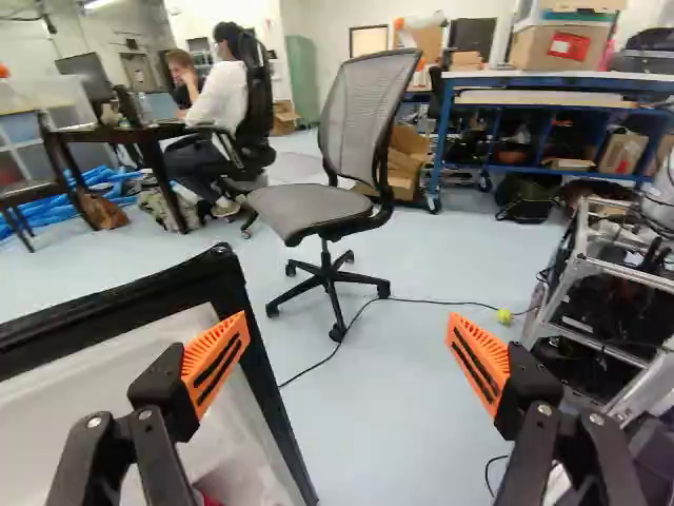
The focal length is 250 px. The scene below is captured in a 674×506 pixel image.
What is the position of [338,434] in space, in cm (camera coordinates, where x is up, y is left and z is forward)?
(-56.1, 2.9, 82.0)

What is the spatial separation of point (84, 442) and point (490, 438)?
3.375 feet

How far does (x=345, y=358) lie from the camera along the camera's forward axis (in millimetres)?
1052

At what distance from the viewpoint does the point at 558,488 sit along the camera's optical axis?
0.256m

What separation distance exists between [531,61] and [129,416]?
2403 mm

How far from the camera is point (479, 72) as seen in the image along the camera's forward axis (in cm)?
169.8

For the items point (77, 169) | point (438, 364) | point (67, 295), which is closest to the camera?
point (438, 364)

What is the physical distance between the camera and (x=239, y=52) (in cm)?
153.7

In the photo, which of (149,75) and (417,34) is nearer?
(417,34)

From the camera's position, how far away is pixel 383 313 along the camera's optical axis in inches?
49.72

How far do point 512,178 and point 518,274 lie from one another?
1.073 m

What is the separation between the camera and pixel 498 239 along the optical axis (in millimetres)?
1838

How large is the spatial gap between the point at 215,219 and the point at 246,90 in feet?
3.785

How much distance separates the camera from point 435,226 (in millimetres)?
2043

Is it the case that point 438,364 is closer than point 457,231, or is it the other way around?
point 438,364

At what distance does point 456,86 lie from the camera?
180.3 centimetres

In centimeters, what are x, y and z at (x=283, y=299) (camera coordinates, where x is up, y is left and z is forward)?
(-17.7, 31.2, 123.1)

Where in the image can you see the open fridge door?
(127, 300)
